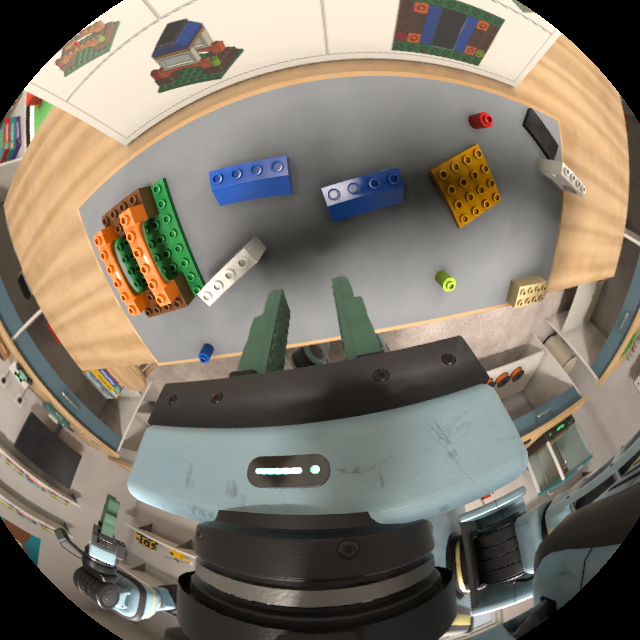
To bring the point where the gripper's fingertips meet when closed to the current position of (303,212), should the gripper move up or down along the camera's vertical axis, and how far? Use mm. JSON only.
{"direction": "up", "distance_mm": 76}

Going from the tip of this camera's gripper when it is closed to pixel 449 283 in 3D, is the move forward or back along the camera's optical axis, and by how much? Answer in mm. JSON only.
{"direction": "forward", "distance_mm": 42}

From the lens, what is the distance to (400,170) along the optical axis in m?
0.155

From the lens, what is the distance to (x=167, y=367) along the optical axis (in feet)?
4.727

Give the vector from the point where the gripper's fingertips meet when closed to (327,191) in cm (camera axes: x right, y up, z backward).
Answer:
(1.2, 8.1, -0.1)

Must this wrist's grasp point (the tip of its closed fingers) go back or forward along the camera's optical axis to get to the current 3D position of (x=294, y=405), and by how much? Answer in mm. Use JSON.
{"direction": "back", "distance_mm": 95}

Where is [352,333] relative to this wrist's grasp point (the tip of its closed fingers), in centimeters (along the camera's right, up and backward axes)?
(2.0, -2.2, 5.7)

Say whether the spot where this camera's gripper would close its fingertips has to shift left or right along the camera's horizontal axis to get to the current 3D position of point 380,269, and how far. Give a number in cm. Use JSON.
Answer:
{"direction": "right", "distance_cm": 6.5}

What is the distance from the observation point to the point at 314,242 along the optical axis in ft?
0.639

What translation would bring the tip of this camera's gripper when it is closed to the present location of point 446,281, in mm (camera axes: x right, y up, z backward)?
(131, 22, -45)

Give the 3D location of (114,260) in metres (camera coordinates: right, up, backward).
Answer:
(-0.196, 0.057, -0.147)

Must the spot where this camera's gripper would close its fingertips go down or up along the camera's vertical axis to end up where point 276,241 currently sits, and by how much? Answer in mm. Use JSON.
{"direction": "up", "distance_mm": 54}

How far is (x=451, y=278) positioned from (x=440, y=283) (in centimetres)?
1.3

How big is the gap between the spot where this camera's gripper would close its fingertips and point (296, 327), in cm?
10.2

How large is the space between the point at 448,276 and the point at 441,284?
0.036ft

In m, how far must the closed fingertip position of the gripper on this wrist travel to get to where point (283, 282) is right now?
0.074

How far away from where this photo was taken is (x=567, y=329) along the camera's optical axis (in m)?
1.038

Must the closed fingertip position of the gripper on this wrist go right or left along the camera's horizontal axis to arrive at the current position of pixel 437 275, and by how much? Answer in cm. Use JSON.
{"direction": "right", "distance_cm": 12.8}

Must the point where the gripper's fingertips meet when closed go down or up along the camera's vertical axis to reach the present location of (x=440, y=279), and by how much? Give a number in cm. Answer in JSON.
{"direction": "up", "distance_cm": 2.5}

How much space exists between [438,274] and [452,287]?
2.1 centimetres
